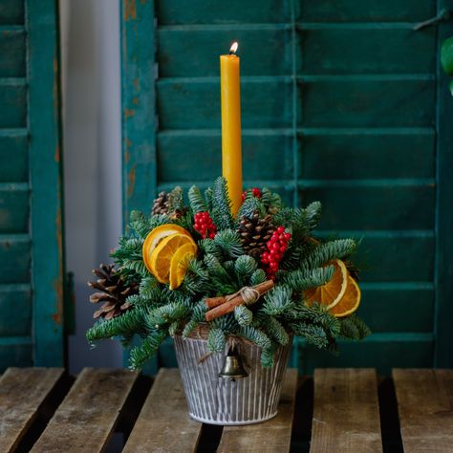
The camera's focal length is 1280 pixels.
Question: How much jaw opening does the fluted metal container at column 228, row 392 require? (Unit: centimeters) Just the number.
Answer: 11.1

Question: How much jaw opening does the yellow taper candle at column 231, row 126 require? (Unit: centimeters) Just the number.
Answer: 1.9

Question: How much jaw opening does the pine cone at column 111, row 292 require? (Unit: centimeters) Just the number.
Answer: 5.3

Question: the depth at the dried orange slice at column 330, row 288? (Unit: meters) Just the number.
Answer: 1.374

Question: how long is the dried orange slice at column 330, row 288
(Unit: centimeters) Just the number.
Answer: 5.5

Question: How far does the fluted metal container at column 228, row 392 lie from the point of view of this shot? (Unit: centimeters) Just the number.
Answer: 137.5

